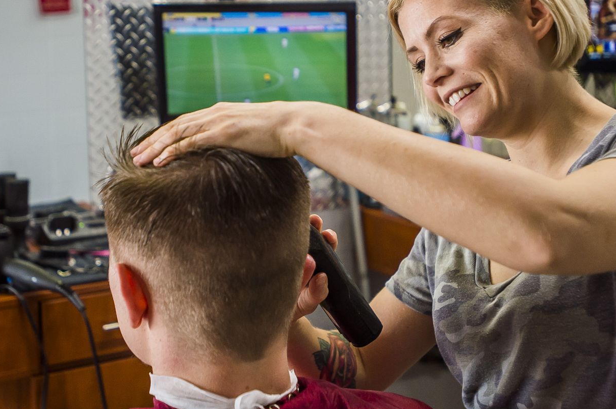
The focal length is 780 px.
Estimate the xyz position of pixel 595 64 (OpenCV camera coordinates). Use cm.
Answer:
(127, -62, 349)

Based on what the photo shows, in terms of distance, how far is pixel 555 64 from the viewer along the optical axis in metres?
1.24

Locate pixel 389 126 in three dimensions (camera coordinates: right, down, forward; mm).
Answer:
(92, -89, 891)

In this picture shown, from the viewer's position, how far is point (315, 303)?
1224 mm

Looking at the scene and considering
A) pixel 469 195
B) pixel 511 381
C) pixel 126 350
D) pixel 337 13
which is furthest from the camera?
pixel 337 13

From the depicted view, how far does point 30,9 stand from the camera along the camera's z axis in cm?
285

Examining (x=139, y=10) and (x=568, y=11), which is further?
(x=139, y=10)

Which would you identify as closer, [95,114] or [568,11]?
[568,11]

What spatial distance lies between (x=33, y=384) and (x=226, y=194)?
146 cm

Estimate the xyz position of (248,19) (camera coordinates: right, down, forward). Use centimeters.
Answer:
(-20, -62, 255)

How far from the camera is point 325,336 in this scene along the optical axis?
1.38 m

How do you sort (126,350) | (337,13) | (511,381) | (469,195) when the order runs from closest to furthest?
(469,195)
(511,381)
(126,350)
(337,13)

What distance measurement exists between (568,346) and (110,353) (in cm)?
147

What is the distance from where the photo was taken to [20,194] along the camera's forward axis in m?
2.56

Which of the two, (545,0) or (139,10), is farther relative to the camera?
(139,10)

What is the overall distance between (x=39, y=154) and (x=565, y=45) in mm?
2240

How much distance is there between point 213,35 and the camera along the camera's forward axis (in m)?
2.50

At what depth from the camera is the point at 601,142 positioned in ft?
3.63

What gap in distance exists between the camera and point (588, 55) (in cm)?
346

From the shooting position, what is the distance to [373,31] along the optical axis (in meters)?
3.08

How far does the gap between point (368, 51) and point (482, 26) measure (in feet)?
6.23

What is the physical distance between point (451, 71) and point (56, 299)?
4.34 ft

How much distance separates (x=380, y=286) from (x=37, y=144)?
57.5 inches
